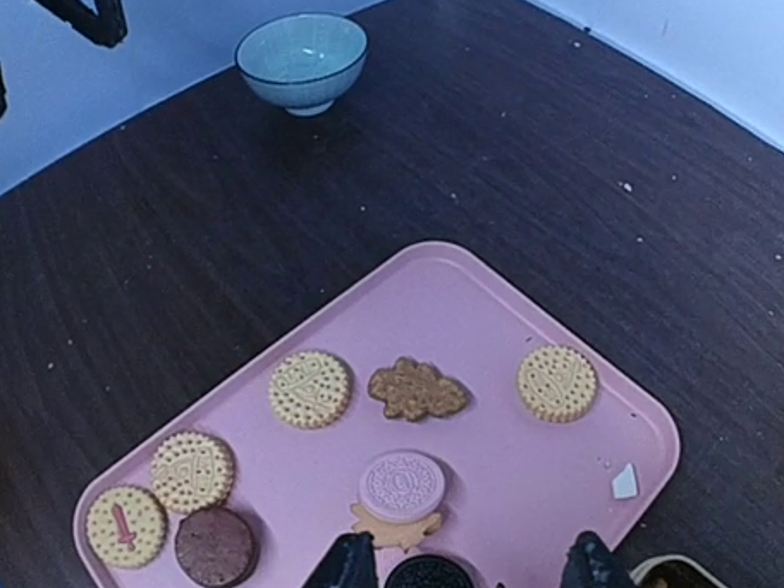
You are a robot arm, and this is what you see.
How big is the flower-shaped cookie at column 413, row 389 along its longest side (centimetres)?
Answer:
around 5.5 cm
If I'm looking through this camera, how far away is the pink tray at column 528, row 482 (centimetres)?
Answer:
around 30.3 cm
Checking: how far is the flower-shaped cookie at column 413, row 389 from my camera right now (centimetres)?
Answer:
around 32.4 cm
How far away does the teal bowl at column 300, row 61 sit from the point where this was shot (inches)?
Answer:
around 19.3 in
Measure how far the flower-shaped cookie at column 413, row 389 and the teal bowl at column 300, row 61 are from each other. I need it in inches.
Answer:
around 12.5 in
